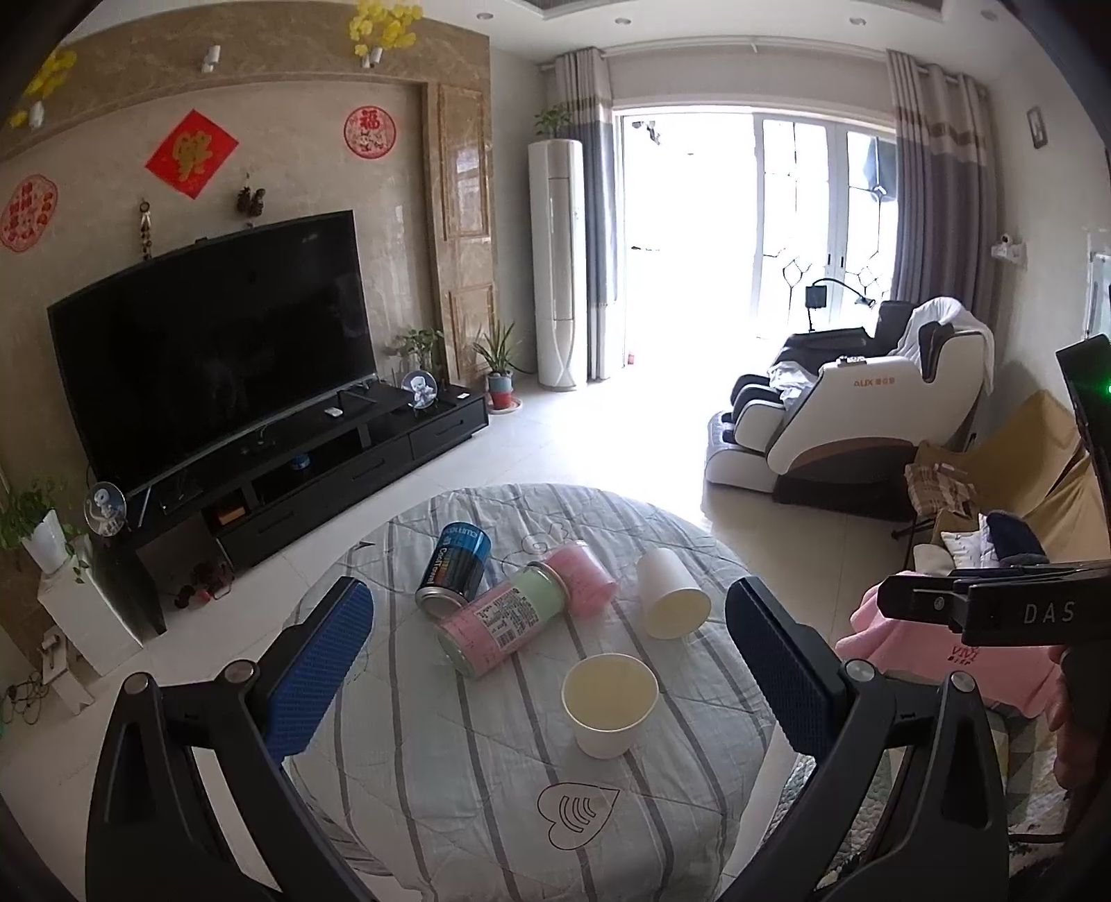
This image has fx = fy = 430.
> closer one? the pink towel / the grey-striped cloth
grey-striped cloth
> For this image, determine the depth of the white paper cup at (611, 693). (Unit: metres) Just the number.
0.291
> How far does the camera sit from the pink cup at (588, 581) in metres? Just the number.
0.441
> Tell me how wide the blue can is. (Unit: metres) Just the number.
0.061
